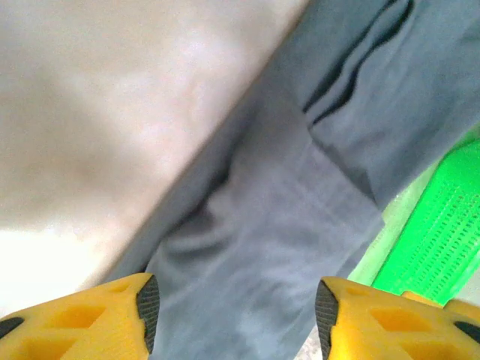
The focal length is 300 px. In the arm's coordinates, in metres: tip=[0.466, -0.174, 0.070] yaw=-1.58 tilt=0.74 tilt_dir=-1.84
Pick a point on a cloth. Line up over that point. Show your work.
Cloth: pixel (367, 94)
Going straight down, the gripper lands at: (165, 218)
Gap right in the picture: about 0.134 m
Gap up in the picture: about 0.024 m
Picture right, in the arm's axes = (cos(yaw), sin(yaw)) = (cos(-1.58), sin(-1.58)) = (-0.009, -1.000)
Picture up, in the arm's axes = (-sin(yaw), cos(yaw)) = (1.000, -0.009)
Move = gap right * picture right + gap up * picture up = 0.134 * (-0.009, -1.000) + 0.024 * (1.000, -0.009) = (0.023, -0.134) m
Target = tip + move = (0.466, -0.174) + (0.023, -0.134) = (0.489, -0.308) m
Distance to move = sqrt(0.023^2 + (-0.134)^2) = 0.136 m
Lined up before the move (within 0.02 m)? 0.136 >= 0.02, so no
